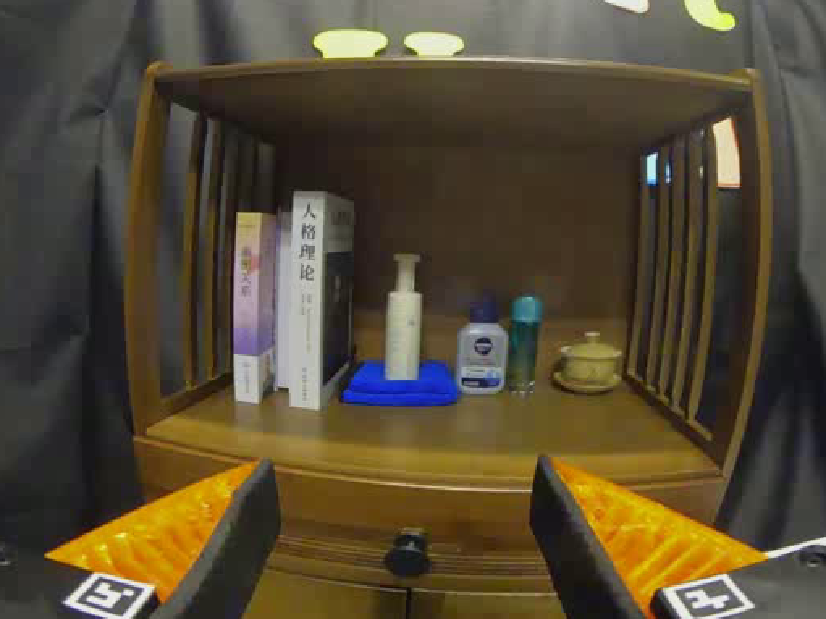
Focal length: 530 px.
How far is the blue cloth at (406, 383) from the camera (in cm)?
61.4
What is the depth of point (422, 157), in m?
0.762
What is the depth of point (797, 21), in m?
1.106
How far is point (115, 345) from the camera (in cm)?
91.9
